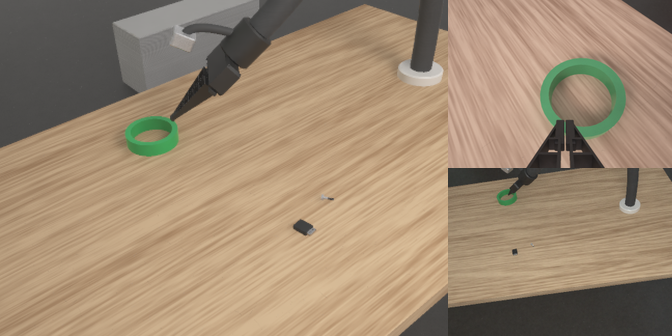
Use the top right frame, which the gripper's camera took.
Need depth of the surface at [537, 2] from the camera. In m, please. 0.289
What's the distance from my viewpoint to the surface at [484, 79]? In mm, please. 222
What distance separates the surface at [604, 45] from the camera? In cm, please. 23.1
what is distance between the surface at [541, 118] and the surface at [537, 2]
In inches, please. 8.8
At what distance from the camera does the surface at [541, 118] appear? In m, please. 0.190
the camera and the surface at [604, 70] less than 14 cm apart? no
